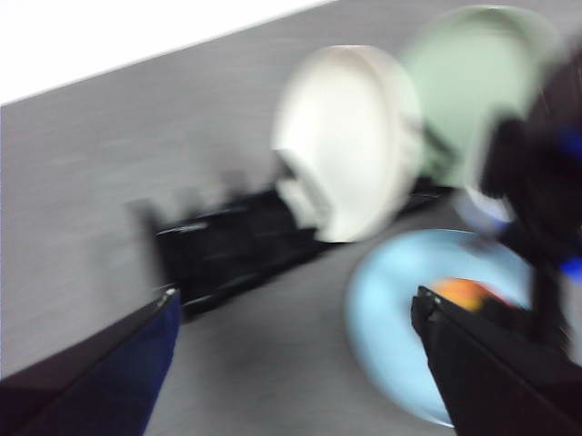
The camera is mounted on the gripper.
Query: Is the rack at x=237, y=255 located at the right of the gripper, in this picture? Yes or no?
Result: no
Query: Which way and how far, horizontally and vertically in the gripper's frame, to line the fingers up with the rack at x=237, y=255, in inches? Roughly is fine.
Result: left by 3 in / down by 5 in
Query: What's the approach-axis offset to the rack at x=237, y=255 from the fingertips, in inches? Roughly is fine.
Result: 12 in
